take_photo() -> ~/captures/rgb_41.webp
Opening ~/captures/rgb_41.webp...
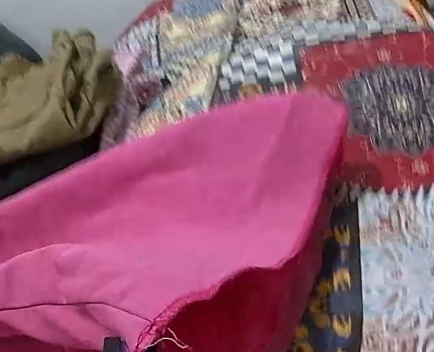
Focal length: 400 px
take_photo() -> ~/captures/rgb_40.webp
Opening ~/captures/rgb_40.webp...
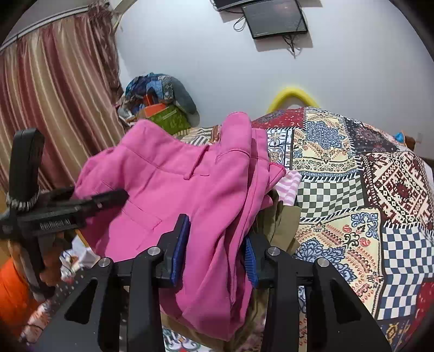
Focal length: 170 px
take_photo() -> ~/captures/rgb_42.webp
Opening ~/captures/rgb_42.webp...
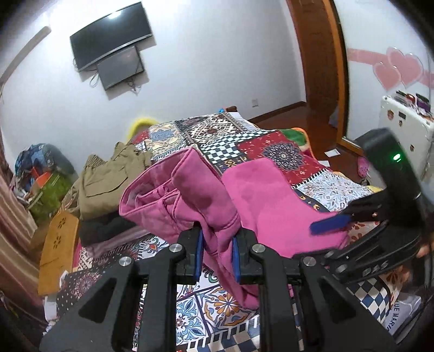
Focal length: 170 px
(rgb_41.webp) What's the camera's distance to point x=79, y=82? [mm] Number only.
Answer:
462
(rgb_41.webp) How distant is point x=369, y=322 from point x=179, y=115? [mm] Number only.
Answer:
290
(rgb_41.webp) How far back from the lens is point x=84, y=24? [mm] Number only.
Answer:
1692
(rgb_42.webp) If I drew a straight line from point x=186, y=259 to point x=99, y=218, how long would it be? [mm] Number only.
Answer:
350
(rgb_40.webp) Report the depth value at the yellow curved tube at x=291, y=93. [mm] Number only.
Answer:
1017
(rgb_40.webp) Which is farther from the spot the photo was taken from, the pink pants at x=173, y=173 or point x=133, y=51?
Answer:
point x=133, y=51
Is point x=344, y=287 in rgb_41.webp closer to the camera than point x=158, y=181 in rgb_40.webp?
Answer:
No.
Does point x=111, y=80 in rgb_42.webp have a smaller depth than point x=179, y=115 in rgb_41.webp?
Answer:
No.
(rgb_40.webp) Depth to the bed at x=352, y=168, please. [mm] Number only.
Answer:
261
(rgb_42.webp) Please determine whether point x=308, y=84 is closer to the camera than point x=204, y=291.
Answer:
No.
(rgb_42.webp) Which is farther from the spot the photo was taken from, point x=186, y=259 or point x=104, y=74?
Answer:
point x=104, y=74
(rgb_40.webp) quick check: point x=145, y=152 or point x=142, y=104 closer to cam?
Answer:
point x=145, y=152
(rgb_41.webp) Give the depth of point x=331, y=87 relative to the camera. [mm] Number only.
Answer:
372
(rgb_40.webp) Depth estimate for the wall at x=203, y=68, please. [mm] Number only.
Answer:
1205
